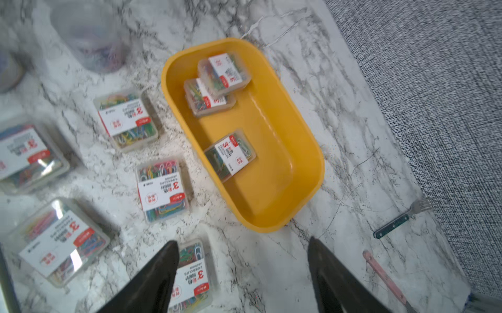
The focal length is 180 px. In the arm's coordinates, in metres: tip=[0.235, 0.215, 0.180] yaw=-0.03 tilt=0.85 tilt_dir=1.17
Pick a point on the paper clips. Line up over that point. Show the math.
Paper clips: at (229, 154)
Where the gripper would land: (199, 227)
Error right in the picture ≈ 0.030 m
Error up in the picture ≈ 0.093 m
Picture right, in the arm's axes = (cos(yaw), sin(yaw)) = (cos(-0.03), sin(-0.03)) = (1.000, -0.030)
Picture up, in the arm's axes = (-sin(yaw), cos(yaw)) = (0.030, 1.000)
Move = error right × picture right + error up × picture up = 0.030 × (1.000, -0.030) + 0.093 × (0.030, 1.000) = (0.033, 0.092) m
Target = tip + move = (0.235, 0.215) + (0.033, 0.092) = (0.268, 0.307) m
Distance to move = √(0.033² + 0.092²) = 0.098 m
Lined up before moving (within 0.02 m)? 0.098 ≥ 0.02, so no
